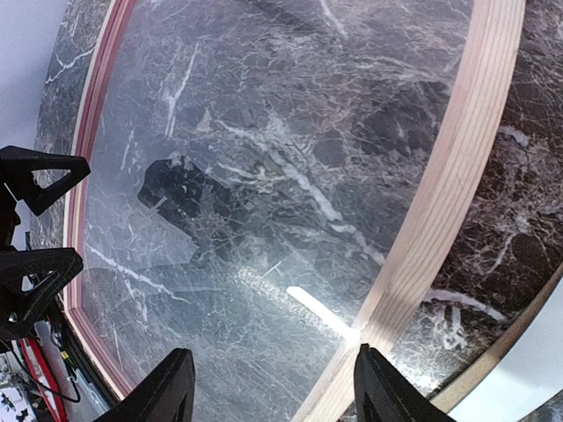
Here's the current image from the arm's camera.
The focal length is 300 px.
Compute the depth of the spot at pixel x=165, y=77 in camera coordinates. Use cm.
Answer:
Roughly 19.9 centimetres.
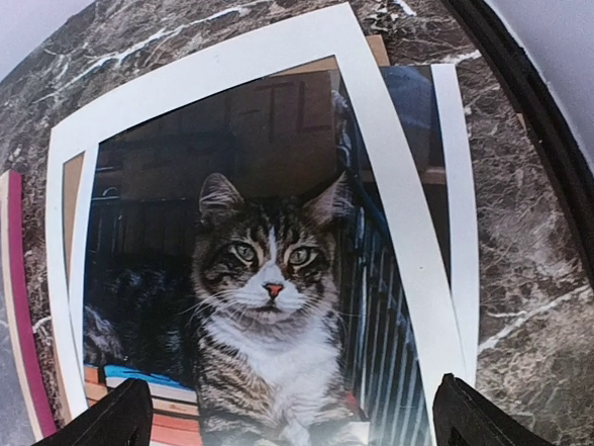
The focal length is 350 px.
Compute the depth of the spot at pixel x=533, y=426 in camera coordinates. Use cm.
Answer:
Roughly 15.4 centimetres.
